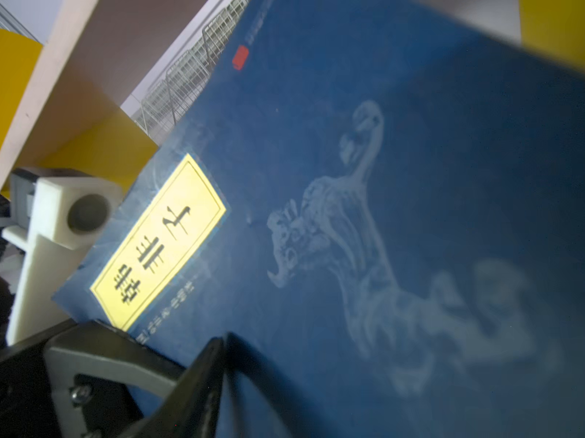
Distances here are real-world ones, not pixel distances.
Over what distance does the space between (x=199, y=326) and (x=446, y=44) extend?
11.4cm

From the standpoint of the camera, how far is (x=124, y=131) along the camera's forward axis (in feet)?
1.24

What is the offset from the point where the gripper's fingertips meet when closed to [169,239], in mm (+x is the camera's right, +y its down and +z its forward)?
(-45, -40, 4)

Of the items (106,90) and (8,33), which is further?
(8,33)

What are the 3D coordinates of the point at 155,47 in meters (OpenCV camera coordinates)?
(-0.152, -0.178, 0.260)

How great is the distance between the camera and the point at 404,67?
0.199ft

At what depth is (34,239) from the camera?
109 mm

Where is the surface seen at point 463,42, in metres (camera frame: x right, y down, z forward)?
(0.038, -0.037, 0.056)

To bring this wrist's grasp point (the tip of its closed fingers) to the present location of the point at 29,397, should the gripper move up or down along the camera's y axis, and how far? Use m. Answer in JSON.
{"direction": "down", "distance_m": 0.027}

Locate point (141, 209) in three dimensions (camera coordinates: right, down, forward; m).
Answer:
(-0.065, -0.004, 0.102)

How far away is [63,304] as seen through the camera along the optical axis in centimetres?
12.4

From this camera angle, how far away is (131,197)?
0.10m

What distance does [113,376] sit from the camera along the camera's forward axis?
10.5 cm

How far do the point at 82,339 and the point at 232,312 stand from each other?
0.08 meters

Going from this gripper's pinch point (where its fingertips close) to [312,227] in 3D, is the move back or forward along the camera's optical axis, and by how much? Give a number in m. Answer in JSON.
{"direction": "back", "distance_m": 0.020}

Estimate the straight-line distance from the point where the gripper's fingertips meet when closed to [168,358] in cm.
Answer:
5.3

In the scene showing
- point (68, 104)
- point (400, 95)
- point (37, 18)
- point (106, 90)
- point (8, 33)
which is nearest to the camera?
point (400, 95)

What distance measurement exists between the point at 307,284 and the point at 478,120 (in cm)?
5.9

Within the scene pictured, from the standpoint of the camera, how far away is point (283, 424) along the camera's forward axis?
86mm

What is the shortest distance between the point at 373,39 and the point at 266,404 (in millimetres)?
111

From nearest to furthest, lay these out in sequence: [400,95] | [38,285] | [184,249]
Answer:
[400,95] < [184,249] < [38,285]

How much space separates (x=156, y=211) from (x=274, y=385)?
0.08m

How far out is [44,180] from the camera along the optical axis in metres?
0.11

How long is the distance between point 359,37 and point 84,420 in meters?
0.18

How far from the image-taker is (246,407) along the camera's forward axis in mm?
91

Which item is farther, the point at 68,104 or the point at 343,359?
the point at 68,104

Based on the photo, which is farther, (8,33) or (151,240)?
(8,33)
